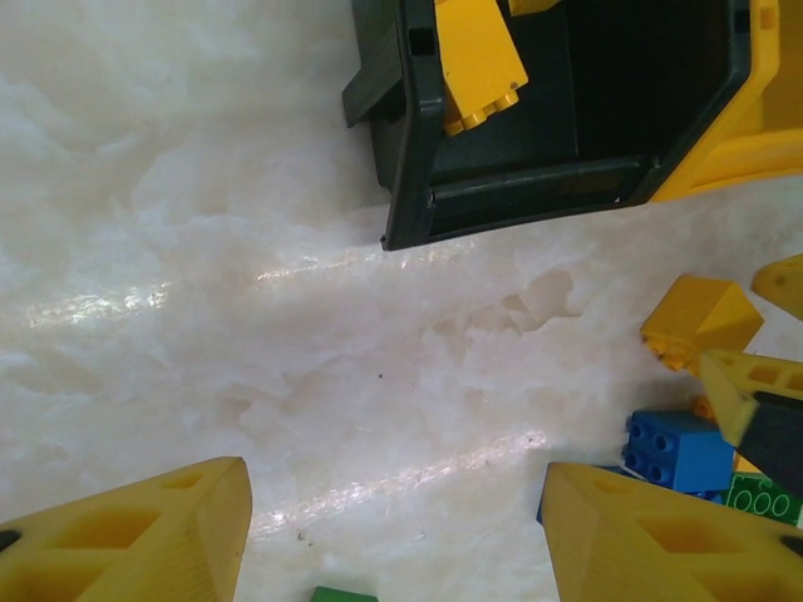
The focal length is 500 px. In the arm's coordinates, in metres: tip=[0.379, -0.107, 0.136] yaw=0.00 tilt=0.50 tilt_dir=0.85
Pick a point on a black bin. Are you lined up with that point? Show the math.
Black bin: at (502, 188)
Going straight down, the gripper lands at: (298, 361)
Gap right in the image ≈ 0.066 m
Gap up in the image ≈ 0.069 m
Image right, in the arm's axes = (cos(yaw), sin(yaw)) = (cos(0.00), sin(0.00)) = (1.000, 0.000)
Image up, in the arm's axes = (-sin(yaw), cos(yaw)) = (0.000, 1.000)
Move = gap right × image right + gap up × image up = 0.066 × (1.000, 0.000) + 0.069 × (0.000, 1.000) = (0.066, 0.069) m
Target = tip + move = (0.379, -0.107) + (0.066, 0.069) = (0.445, -0.038) m
Length of the move = √(0.066² + 0.069²) = 0.095 m
Lined up (within 0.02 m)? 0.095 ≥ 0.02, so no
